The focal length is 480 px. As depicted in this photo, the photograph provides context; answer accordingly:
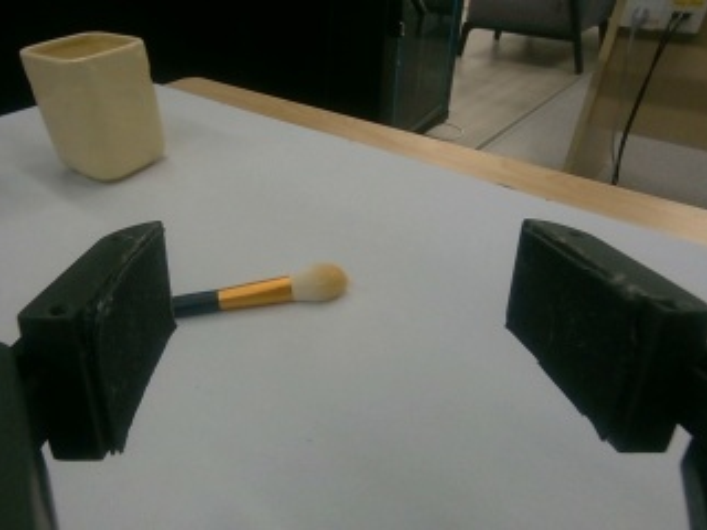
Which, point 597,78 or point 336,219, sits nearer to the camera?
point 336,219

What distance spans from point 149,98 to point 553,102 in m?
2.70

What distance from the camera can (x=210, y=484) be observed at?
20.4cm

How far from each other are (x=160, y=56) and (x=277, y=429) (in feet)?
3.51

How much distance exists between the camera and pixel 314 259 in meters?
0.34

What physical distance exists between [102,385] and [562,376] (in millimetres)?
81

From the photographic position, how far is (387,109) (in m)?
1.76

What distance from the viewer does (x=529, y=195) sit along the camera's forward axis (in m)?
0.42

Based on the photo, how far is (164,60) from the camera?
3.508ft

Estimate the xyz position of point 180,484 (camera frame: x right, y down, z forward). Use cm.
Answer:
(-7.6, 9.7, 20.4)

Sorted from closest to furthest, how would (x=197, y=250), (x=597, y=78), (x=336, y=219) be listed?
(x=197, y=250) → (x=336, y=219) → (x=597, y=78)

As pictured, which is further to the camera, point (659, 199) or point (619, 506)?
point (659, 199)

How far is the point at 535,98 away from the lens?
2.76 meters

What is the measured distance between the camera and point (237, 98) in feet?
2.20

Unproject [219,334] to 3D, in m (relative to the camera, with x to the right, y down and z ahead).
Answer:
(-0.079, 0.041, 0.278)

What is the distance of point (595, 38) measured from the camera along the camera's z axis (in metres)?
3.66

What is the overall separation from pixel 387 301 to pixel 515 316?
19.8 centimetres

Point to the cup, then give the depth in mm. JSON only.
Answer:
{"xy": [96, 102], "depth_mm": 375}

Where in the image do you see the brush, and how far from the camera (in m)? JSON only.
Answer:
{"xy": [266, 292], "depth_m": 0.294}
